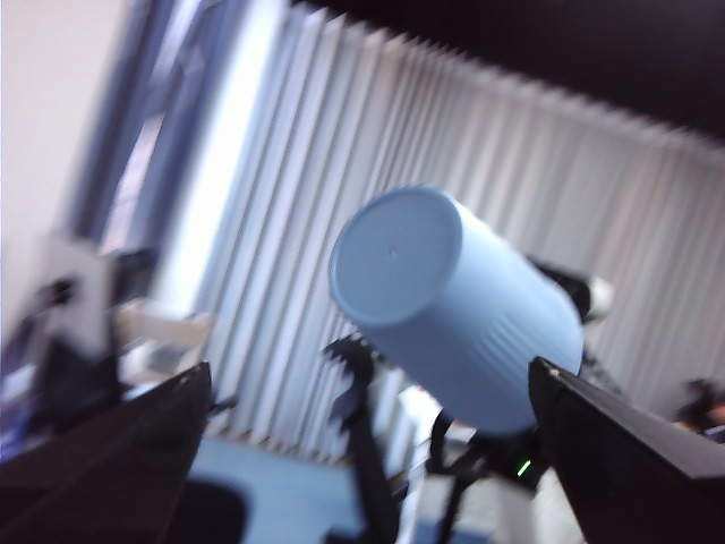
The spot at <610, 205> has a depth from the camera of 2.97 m.
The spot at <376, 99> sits 2.89 m from the camera.
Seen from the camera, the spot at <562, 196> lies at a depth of 2.95 m.
